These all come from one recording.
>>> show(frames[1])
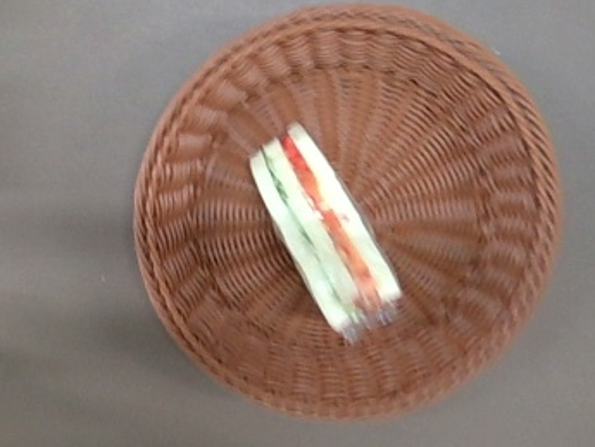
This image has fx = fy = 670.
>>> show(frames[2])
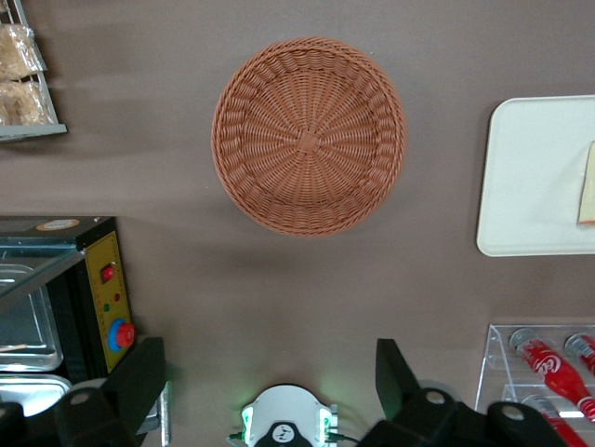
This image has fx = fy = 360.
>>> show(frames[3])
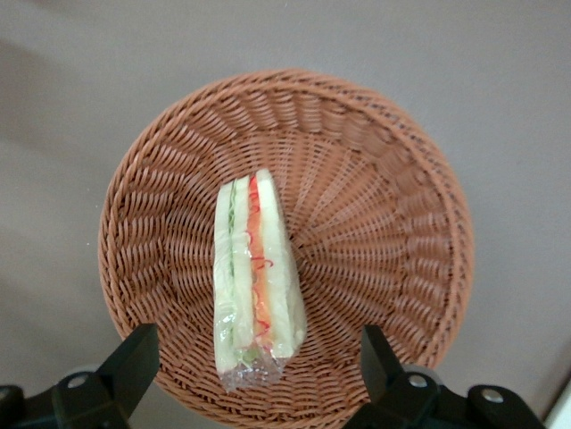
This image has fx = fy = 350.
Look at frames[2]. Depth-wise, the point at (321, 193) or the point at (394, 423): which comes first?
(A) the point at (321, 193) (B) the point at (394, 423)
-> B
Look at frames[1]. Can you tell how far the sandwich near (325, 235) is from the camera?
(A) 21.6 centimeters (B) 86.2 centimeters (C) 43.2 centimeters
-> C
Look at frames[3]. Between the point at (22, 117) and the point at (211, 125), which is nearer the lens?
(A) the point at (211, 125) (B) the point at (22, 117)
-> A
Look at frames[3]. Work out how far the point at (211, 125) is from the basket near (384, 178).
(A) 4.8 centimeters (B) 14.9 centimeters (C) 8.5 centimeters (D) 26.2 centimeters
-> B
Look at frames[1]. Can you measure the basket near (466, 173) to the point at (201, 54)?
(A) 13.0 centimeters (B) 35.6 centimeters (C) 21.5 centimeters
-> C
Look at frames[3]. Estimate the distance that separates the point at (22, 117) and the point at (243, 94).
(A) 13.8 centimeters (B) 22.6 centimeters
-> B
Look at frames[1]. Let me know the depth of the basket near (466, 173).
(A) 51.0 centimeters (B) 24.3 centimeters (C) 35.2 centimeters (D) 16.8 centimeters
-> A
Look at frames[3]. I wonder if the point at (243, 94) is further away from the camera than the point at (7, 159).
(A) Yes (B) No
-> B
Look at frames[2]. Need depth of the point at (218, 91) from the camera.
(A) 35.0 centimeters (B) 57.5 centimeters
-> B
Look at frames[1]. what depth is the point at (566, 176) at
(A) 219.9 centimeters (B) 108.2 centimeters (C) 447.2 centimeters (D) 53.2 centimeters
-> D
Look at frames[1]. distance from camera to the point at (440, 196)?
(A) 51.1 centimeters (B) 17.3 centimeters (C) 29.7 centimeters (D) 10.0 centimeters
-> A
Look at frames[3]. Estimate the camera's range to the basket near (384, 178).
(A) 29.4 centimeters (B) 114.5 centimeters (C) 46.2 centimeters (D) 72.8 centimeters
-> A
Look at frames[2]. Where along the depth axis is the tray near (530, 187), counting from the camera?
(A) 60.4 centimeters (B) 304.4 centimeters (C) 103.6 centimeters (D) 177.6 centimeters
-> A
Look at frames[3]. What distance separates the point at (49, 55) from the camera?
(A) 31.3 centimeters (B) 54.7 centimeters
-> A
